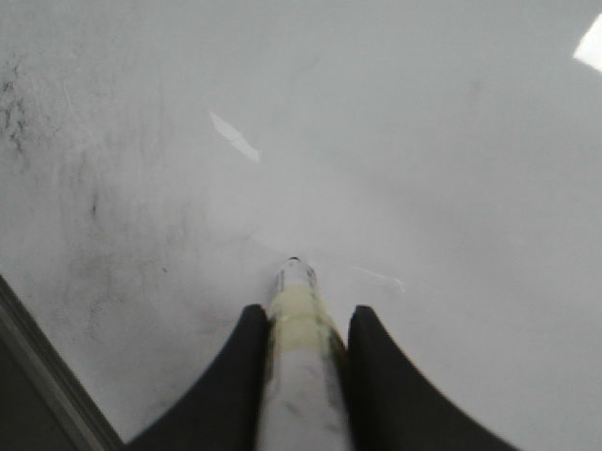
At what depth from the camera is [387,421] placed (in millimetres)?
72

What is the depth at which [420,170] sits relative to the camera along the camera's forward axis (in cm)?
17.1

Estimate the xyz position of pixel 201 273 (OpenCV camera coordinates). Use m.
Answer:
(-0.043, 0.021, 0.202)

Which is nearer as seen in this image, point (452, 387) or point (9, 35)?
point (452, 387)

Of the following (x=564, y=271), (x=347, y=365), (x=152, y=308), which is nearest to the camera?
(x=347, y=365)

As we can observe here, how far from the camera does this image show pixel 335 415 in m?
0.078

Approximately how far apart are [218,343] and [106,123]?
0.119 m

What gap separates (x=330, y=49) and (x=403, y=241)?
0.270 ft

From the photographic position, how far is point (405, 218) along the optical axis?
0.566 feet

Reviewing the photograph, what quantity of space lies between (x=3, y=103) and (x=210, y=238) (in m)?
0.148

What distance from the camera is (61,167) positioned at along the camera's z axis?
0.233 metres

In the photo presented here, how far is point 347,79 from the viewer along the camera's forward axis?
7.22 inches

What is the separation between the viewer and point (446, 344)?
0.165m

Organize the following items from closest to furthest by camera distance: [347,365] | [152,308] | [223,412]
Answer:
[223,412], [347,365], [152,308]

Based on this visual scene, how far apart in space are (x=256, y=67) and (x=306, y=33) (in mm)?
25

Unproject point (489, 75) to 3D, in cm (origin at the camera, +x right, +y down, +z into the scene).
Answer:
(6.7, -5.3, 16.5)

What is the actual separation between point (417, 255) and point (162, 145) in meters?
0.124

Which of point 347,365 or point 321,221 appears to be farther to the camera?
point 321,221

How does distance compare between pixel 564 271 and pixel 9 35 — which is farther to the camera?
pixel 9 35

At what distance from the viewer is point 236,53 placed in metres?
0.202

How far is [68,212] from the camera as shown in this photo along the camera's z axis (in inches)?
9.04

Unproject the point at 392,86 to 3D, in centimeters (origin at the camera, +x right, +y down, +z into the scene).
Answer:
(3.5, -5.3, 17.7)

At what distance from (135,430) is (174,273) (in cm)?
7.1
